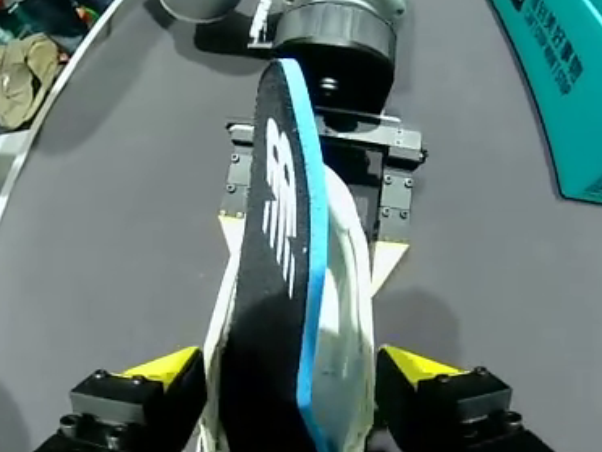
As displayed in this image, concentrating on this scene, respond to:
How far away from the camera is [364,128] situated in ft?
0.67

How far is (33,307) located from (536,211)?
19.20 inches

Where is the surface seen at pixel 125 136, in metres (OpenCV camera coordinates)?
(-0.188, -0.096, 0.326)

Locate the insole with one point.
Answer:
[275,276]

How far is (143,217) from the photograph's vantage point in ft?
0.93

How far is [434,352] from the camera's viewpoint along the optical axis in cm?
22.1

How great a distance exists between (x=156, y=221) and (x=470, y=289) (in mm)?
264

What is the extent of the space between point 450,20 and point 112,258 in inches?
18.67

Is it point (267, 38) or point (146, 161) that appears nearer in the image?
point (267, 38)

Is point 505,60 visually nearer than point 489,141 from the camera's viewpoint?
No

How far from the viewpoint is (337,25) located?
14.4 centimetres

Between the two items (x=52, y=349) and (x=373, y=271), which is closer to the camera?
(x=373, y=271)

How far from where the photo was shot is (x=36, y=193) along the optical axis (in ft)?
1.04

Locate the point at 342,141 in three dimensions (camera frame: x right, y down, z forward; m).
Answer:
(0.026, -0.053, 0.210)

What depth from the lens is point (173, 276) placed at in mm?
261

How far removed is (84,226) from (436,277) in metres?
0.32

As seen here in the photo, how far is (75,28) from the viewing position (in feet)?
3.11

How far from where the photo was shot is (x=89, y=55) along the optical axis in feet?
1.35
